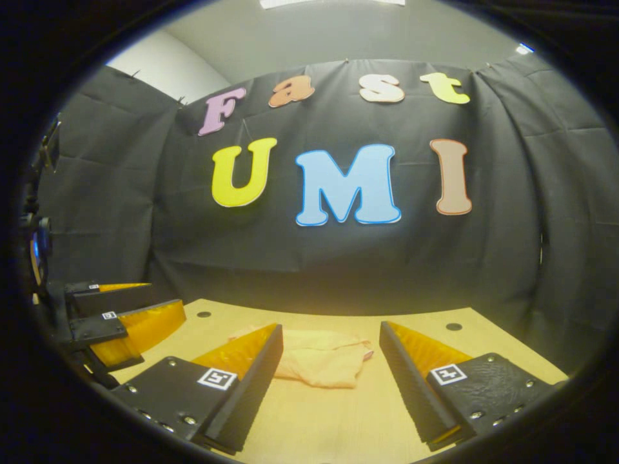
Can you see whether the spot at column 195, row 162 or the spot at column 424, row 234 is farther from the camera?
The spot at column 195, row 162, I'd say.

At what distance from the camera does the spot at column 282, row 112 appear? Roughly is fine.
That's 78 cm.

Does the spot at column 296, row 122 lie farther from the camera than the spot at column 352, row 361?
Yes.

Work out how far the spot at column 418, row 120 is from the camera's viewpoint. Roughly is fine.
It's about 60 cm away.

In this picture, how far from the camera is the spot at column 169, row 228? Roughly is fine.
Depth: 89 cm.

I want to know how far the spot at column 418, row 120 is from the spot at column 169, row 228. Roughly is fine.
Just about 125 cm.

